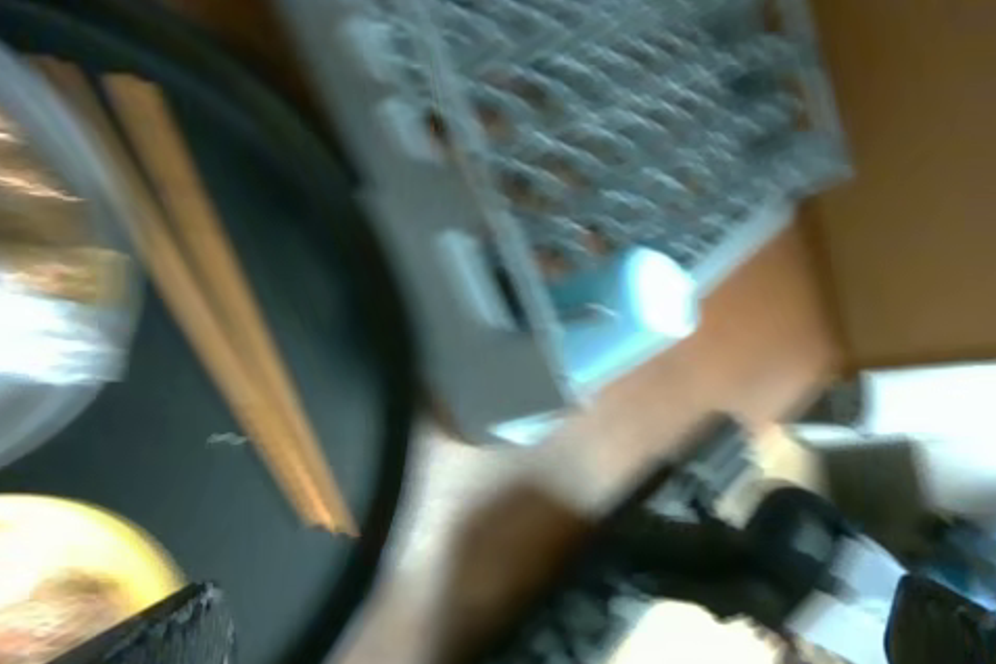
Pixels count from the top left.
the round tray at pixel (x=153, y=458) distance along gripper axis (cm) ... 18.4
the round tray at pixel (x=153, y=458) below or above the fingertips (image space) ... above
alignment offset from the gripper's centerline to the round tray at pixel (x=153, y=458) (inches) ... 7.3 to the left, 3.7 down
